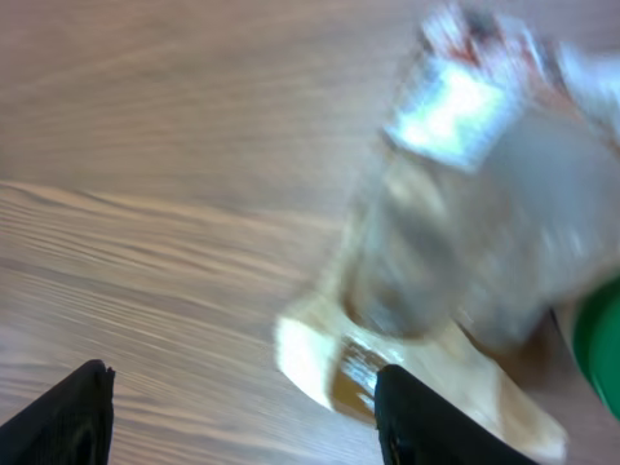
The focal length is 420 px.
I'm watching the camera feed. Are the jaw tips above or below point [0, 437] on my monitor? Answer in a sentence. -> The jaw tips appear above point [0, 437] in the image.
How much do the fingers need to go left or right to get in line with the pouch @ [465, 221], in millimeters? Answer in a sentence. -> With respect to the gripper tips, the lateral displacement of the pouch @ [465, 221] is 110mm to the right.
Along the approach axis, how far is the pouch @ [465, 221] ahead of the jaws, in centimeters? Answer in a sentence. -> Measured along the approach axis, the fingertips are short of the pouch @ [465, 221] by 13cm.
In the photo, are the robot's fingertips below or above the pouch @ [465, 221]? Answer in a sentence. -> In the photo, the robot's fingertips are below the pouch @ [465, 221].
